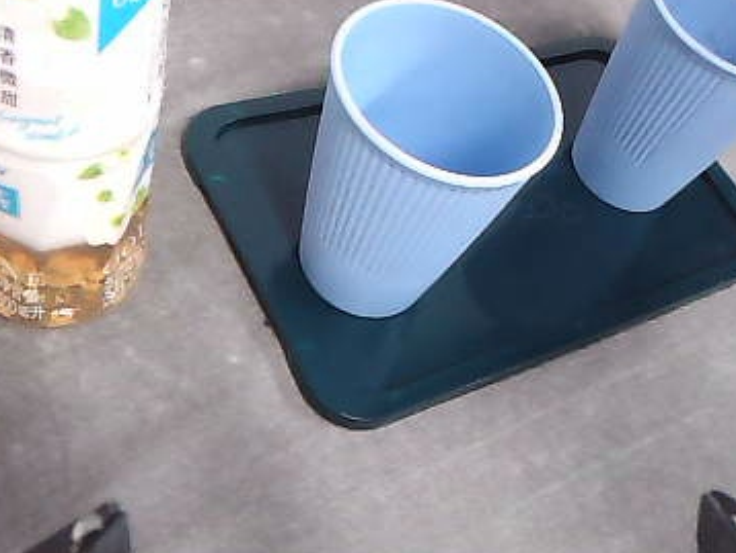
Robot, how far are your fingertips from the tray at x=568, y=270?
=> 0.324 m
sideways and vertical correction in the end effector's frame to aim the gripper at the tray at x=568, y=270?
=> right 0.070 m, then down 0.068 m
